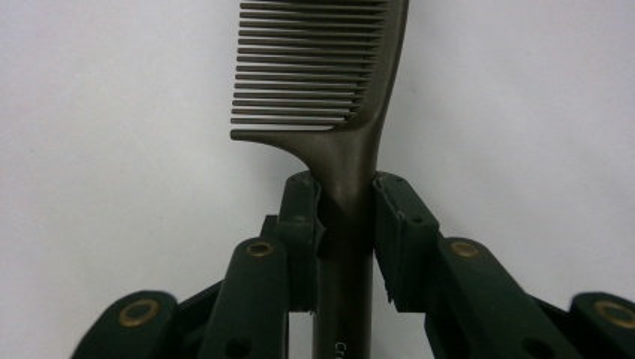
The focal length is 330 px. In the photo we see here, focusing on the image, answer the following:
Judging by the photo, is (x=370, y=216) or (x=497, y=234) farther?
(x=497, y=234)

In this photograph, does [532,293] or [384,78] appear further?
[532,293]

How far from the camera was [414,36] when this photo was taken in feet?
0.47

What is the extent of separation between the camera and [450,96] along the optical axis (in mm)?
139

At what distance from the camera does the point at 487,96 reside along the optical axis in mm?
139

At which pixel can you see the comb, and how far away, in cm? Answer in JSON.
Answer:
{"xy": [322, 68], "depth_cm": 9.9}

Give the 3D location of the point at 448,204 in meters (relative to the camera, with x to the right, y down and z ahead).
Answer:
(0.055, 0.011, 0.136)

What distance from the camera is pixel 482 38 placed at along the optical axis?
14.1cm

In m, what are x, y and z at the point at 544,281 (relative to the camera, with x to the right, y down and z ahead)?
(0.093, 0.042, 0.132)

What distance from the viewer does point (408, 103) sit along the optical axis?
0.14m

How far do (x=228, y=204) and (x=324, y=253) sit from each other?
0.201 ft

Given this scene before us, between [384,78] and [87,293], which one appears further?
[87,293]

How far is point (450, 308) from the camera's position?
65mm

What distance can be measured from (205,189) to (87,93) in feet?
0.23

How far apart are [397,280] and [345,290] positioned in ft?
0.07

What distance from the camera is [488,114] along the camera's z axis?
13.8cm

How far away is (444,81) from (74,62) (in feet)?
0.54

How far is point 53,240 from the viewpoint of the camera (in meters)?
0.14
